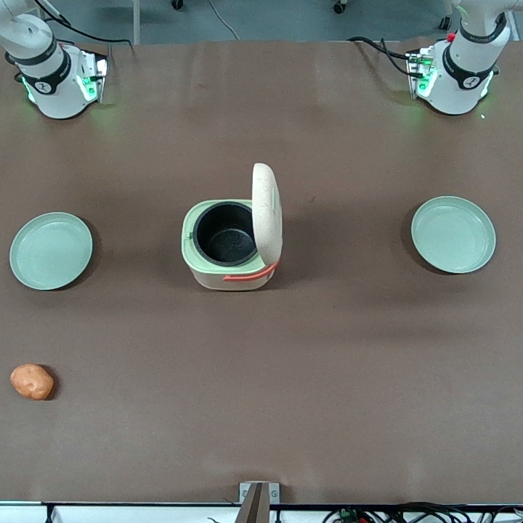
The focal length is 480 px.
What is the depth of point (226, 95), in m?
1.301
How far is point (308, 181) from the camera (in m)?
1.215
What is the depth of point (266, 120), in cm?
127.5
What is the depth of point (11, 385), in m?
0.991
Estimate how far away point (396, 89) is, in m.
1.316
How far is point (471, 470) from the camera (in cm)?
97.2
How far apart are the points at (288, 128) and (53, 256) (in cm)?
67.6
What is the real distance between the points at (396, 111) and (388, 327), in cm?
59.7
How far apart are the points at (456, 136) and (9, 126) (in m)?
1.187
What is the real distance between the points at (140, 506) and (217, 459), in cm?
17.8
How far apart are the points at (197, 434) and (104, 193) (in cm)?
63.1
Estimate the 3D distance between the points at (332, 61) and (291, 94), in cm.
16.8
